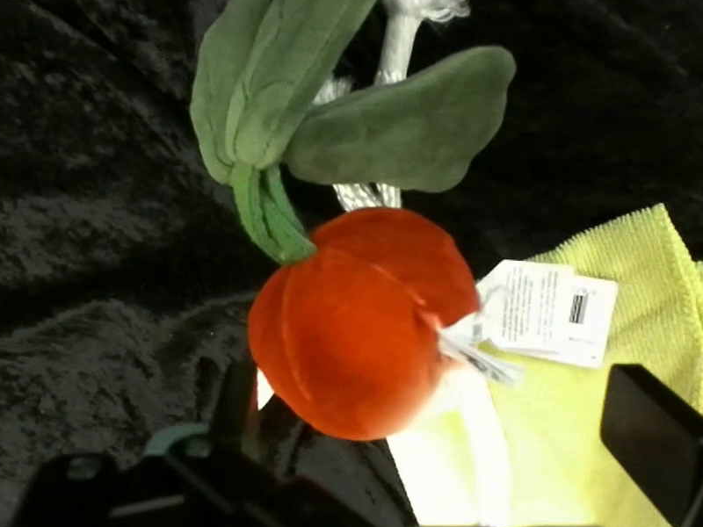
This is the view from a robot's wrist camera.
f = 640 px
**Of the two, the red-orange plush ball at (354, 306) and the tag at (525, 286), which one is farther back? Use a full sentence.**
Measured from the camera, the farther of the red-orange plush ball at (354, 306) and the tag at (525, 286) is the tag.

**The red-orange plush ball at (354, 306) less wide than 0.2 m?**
Yep.

